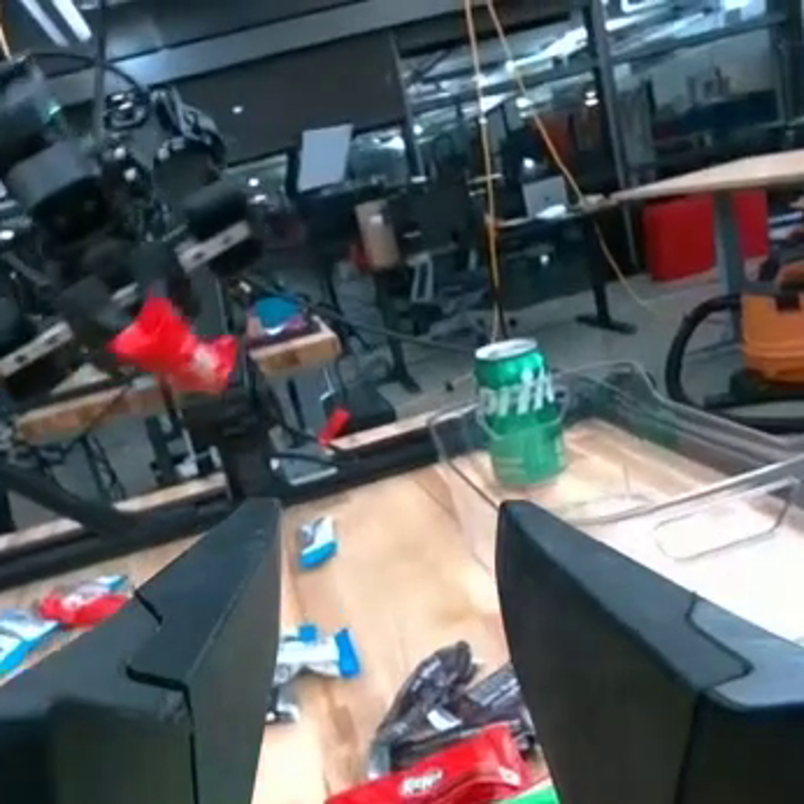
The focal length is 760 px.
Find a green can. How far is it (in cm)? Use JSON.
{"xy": [512, 375], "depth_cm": 63.3}
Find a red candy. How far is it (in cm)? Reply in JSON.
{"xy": [470, 777], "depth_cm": 33.4}
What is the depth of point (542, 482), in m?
0.657
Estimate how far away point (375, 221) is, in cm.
425.1
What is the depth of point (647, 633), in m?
0.069
